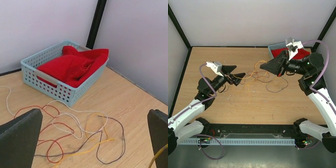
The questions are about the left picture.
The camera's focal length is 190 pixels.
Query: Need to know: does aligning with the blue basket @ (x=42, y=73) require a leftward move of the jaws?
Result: Yep.
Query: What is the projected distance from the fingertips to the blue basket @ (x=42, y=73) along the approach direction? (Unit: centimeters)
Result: 32.5 centimeters ahead.
